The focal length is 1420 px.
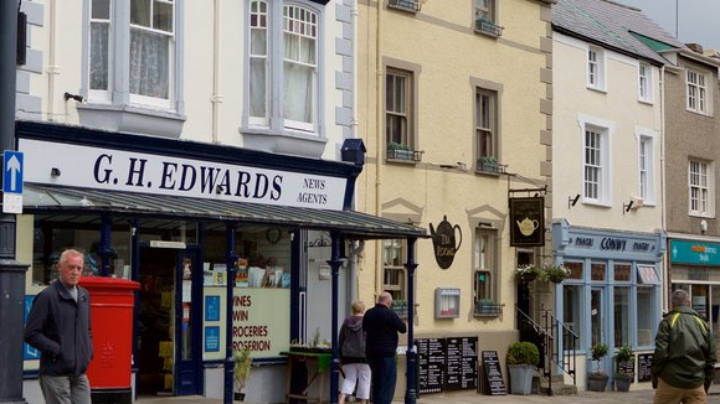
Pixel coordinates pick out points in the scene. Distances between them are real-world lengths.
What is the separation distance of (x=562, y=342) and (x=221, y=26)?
12399 mm

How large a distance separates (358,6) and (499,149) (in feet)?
17.3

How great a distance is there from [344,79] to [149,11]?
4.63m

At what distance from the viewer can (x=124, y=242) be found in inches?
778

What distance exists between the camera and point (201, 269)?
812 inches

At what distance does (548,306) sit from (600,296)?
3028 millimetres

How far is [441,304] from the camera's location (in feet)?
85.5

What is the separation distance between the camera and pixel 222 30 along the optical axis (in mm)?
20801

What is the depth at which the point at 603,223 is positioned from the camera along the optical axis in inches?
1258

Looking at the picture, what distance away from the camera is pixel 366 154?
958 inches

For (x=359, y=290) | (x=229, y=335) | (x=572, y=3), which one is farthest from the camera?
(x=572, y=3)

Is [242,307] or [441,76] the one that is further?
[441,76]

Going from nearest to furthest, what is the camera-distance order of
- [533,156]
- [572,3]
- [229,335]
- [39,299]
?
[39,299] → [229,335] → [533,156] → [572,3]

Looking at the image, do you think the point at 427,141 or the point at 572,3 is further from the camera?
the point at 572,3

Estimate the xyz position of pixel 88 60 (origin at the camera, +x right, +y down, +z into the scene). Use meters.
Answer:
(-3.58, -1.88, 18.60)

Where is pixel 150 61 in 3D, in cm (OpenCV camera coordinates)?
(-290, -195, 1954)

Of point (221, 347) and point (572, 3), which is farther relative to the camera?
point (572, 3)

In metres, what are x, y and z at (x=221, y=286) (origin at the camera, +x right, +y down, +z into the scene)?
(-2.06, 1.26, 21.09)

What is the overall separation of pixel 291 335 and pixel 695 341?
10.0 meters

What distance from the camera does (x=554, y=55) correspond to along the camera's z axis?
30132 mm

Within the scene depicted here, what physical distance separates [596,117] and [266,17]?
1222cm

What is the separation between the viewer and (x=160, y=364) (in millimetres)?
20497

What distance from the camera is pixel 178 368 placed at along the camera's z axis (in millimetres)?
20256
